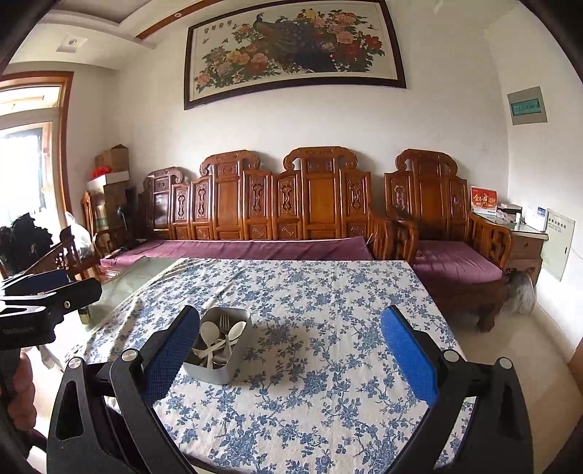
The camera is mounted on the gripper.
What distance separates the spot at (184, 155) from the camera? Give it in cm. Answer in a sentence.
Seen from the camera, the spot at (184, 155) lies at a depth of 171.1 cm.

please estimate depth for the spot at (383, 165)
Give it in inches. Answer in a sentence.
The spot at (383, 165) sits 57.5 in from the camera.

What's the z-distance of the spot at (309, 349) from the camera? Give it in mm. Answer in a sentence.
The spot at (309, 349) has a depth from the camera of 483 mm.

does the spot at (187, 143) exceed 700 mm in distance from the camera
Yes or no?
yes

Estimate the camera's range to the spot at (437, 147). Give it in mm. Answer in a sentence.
The spot at (437, 147) appears at a camera distance of 1312 mm.

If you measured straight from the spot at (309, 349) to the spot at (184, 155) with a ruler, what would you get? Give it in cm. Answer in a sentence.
The segment joining the spot at (309, 349) and the spot at (184, 155) has a length of 188.3 cm.

